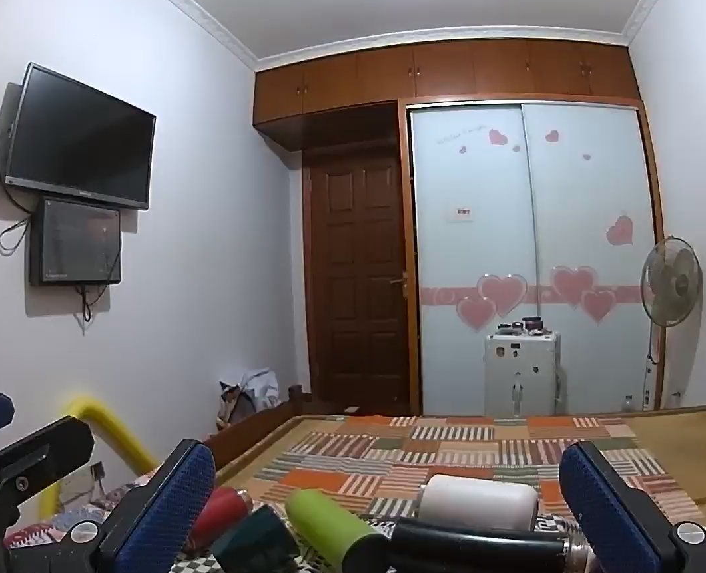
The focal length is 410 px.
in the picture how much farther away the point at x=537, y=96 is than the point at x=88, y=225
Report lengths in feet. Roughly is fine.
About 3 feet further away.
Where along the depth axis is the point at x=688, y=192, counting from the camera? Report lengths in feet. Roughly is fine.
5 feet, roughly.
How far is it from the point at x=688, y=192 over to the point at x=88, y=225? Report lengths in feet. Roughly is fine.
9 feet or so.
